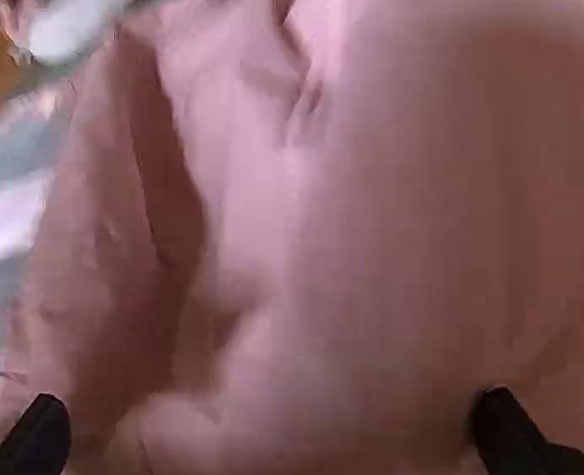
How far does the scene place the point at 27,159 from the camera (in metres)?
0.639

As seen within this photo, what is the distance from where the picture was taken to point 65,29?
0.821 metres

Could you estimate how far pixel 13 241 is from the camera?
0.516 metres

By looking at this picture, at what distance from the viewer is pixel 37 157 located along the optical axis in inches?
24.49
